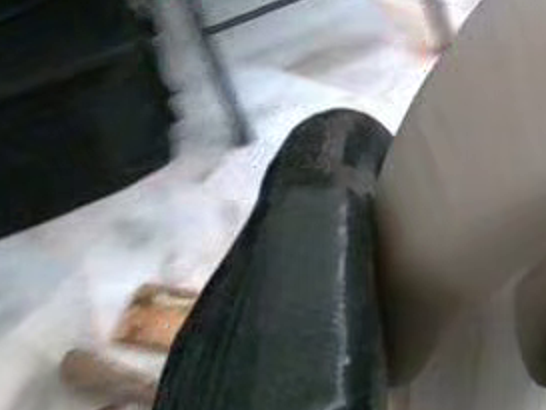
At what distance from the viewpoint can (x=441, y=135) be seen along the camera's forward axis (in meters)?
0.066

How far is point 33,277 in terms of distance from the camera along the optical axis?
1133 mm

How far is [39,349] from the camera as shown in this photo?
1.048 m

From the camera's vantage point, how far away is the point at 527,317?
0.228 ft

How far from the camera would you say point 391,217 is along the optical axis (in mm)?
71

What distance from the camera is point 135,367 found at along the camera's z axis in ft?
3.271

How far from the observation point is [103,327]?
1.055 meters

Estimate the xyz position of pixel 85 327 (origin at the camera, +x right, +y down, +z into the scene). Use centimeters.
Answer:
(-23.6, 15.2, 106.0)

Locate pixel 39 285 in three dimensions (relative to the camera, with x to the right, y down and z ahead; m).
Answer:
(-0.312, 0.105, 1.122)

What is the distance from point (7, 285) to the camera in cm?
113.2

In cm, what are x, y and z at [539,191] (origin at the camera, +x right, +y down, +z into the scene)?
(2.0, -0.1, 5.9)

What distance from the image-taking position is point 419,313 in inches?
2.83
